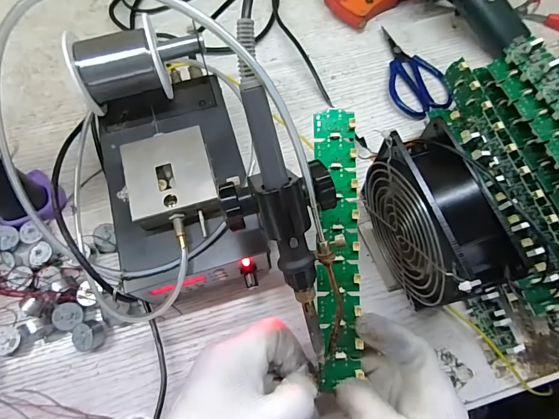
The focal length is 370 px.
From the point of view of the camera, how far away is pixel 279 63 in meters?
0.436

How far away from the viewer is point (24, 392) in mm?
311

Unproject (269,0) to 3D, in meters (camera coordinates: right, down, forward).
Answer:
(-0.012, -0.266, 0.470)

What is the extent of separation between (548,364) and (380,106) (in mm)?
290

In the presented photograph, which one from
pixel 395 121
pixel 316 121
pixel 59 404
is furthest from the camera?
pixel 395 121

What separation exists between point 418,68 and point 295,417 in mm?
377

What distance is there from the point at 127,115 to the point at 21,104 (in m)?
0.185

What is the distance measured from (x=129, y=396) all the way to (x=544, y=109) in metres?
0.428

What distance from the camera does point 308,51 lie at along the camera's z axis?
1.435 feet

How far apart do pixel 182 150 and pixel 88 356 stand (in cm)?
20.0

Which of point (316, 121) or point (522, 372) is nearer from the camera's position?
point (316, 121)

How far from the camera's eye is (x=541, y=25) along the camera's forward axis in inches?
17.27

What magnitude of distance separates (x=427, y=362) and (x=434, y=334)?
98mm

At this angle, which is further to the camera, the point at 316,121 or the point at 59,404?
the point at 59,404

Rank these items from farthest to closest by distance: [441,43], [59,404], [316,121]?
[441,43]
[59,404]
[316,121]

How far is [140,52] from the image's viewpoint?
0.279 meters

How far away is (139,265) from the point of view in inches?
11.04

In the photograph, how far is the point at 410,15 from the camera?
45.4 centimetres

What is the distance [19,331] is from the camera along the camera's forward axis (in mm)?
318

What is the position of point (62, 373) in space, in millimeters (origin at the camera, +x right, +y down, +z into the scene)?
(-186, 140, 316)

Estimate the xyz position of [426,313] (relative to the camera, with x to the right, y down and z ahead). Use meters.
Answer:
(0.132, 0.093, 0.331)

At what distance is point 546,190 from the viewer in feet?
1.005

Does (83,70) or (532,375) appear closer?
(83,70)
